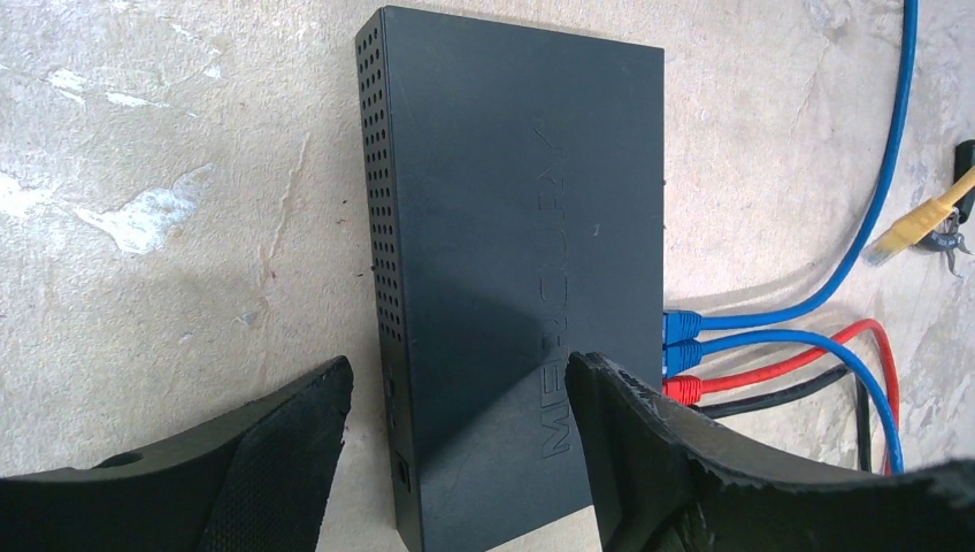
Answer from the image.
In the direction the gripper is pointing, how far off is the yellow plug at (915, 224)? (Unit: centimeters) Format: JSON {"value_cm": 15.6}
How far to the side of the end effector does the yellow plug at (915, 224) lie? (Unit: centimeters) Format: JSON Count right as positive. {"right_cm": 28.1}
